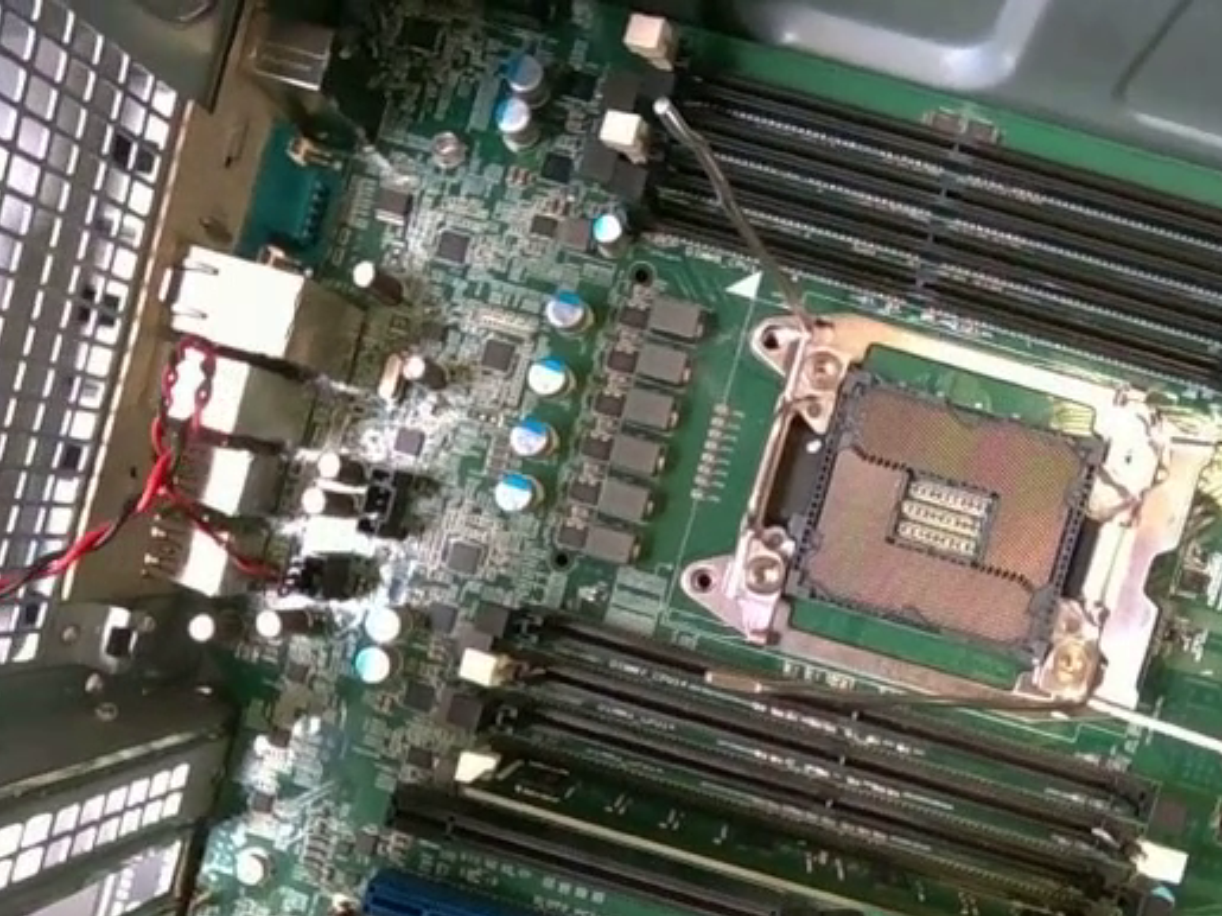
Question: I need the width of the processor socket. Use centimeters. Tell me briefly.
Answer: 5.8 cm

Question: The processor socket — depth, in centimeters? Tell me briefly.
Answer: Roughly 20.9 cm.

